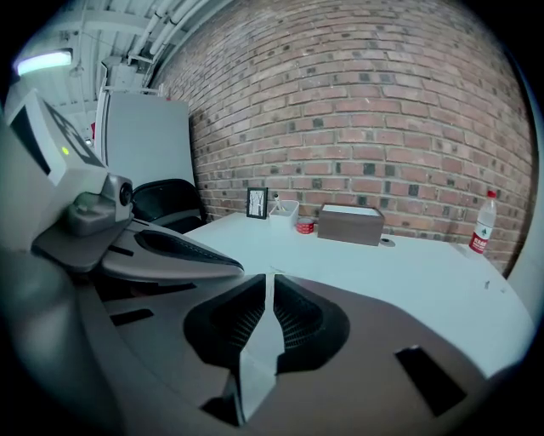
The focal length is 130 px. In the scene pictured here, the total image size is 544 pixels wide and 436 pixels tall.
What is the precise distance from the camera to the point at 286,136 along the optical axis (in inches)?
18.71

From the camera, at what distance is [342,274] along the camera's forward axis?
25.3 centimetres

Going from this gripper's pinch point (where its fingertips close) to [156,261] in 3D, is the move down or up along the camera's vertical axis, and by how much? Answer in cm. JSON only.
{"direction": "up", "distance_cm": 2.7}

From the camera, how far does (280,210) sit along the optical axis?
1.728 feet

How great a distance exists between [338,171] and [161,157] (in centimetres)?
86.7

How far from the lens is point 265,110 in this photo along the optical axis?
47.4 centimetres

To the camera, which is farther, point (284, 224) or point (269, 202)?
point (269, 202)

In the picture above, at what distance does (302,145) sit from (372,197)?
33.0 centimetres

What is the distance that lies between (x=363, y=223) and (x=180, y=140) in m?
0.992

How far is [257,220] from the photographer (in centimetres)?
59.2

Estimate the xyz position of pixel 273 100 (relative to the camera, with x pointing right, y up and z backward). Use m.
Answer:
(0.008, 0.488, -0.443)

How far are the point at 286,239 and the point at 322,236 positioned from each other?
11.9 centimetres

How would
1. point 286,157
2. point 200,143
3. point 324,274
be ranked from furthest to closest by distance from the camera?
point 200,143, point 286,157, point 324,274

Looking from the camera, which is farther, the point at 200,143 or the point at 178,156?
the point at 200,143

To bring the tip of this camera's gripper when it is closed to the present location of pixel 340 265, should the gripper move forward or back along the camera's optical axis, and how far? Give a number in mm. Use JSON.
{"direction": "forward", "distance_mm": 175}

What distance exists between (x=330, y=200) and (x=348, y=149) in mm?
201

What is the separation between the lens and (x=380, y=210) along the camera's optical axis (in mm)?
389

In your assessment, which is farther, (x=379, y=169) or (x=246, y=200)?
(x=246, y=200)

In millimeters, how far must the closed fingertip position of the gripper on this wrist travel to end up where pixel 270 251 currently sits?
263

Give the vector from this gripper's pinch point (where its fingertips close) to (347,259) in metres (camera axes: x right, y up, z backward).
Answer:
(0.205, -0.065, -0.190)

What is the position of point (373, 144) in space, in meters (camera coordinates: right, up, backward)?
(0.349, 0.239, -0.338)

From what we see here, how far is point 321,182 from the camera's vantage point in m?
0.470

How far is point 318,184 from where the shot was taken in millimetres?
479

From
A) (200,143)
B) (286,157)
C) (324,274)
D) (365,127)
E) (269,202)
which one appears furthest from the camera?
(200,143)

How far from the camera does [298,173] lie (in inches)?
19.80

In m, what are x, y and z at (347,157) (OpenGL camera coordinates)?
(0.270, 0.200, -0.398)

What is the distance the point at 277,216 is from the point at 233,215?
1.022 ft
